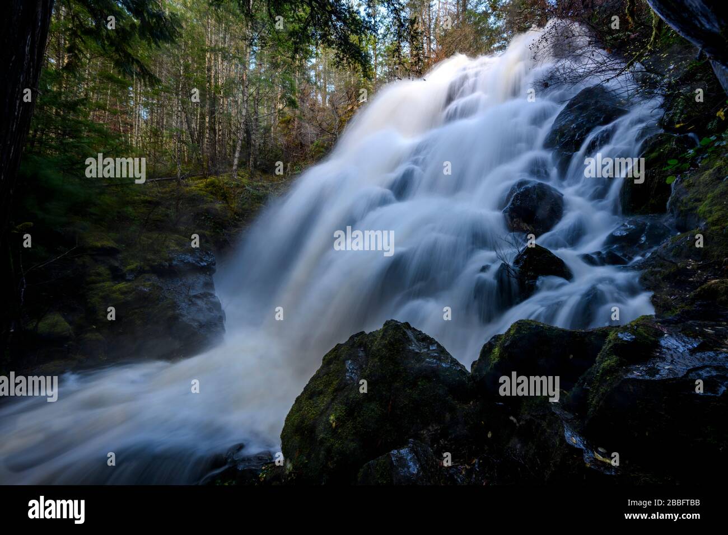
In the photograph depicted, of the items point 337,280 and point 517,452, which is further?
point 337,280

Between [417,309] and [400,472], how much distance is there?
5093 mm

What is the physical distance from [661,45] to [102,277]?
1371 centimetres

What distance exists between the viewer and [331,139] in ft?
58.3

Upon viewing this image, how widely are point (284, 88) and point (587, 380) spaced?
1577 cm

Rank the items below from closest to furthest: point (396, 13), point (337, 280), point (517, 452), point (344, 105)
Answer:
point (517, 452) → point (396, 13) → point (337, 280) → point (344, 105)

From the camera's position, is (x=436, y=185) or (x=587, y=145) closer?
(x=587, y=145)

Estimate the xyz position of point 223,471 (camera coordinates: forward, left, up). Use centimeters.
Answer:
(352, 157, -229)

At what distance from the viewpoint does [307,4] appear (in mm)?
4316

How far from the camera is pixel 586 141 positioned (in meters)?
9.47

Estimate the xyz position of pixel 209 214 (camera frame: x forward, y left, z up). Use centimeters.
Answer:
(1010, 498, 172)

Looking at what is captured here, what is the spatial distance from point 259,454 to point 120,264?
5.68m

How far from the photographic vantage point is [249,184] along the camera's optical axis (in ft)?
42.8

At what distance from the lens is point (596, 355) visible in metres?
2.99

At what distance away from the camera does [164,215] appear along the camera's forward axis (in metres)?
9.01

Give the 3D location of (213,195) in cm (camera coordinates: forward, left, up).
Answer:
(1098, 526, 252)

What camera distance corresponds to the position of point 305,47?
239 inches

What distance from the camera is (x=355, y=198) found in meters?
11.6

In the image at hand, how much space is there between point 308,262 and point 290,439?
7.28 m

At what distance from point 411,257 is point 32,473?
7304mm

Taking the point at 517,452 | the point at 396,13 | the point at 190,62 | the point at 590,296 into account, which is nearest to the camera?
the point at 517,452

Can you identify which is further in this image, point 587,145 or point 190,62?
point 190,62

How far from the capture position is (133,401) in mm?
4852
